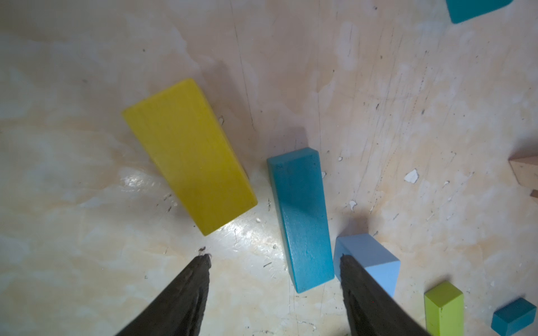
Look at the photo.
The off-center distance of the light blue cube near (x=375, y=262) from the gripper centerline is 68 mm right.
The off-center distance of the teal brick near (x=302, y=221) from the gripper centerline is 19 mm right.
The light blue cube near (x=375, y=262) lies ahead of the gripper tips, along the gripper axis, by 18 mm.
